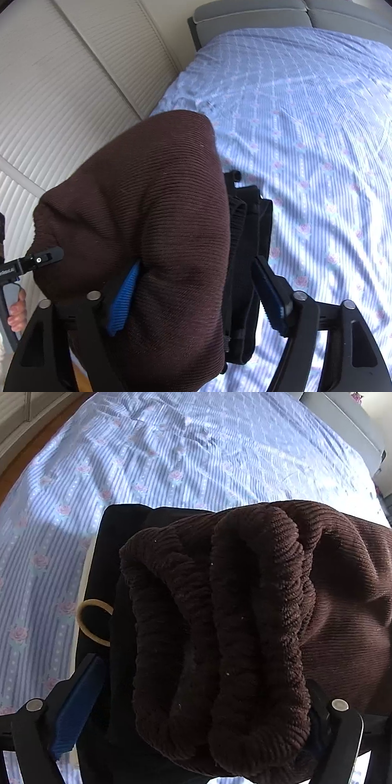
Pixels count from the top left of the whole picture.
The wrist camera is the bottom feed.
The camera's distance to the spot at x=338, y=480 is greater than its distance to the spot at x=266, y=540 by 77.8 centimeters.
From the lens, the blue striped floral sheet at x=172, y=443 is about 43.2 centimeters away.
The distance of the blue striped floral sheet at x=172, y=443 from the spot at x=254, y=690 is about 49.2 centimeters.
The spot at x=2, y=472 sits 78.0 centimeters from the camera.
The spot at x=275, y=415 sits 82.2 centimeters from the camera.
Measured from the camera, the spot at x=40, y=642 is 21.4 centimeters away.
